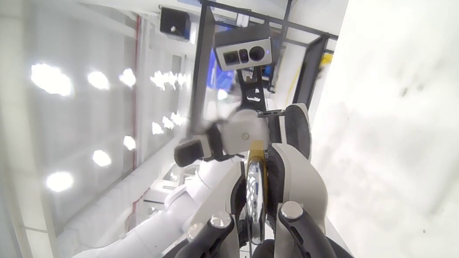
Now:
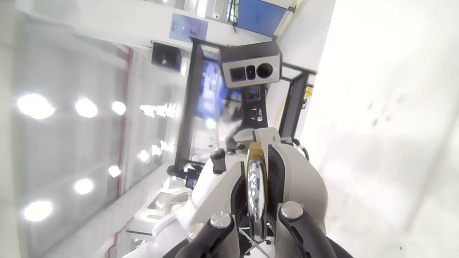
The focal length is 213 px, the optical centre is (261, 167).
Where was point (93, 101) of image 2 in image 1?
[104, 72]
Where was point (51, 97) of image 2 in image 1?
[63, 69]
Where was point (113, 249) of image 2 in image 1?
[132, 217]
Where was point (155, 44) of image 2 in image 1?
[163, 9]
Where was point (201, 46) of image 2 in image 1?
[211, 9]
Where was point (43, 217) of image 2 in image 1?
[64, 188]
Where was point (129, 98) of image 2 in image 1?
[139, 68]
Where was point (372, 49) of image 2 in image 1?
[405, 6]
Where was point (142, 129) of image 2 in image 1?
[154, 101]
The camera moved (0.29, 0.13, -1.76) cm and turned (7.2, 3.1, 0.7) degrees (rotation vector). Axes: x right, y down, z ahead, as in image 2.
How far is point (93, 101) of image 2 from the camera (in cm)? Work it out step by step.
Match in image 1: (104, 72)
Lens distortion: too large to triangulate
Depth by eye ≈ 415.2 cm
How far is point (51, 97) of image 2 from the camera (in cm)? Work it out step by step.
Match in image 1: (63, 69)
Lens distortion: too large to triangulate
Depth by eye ≈ 342.3 cm
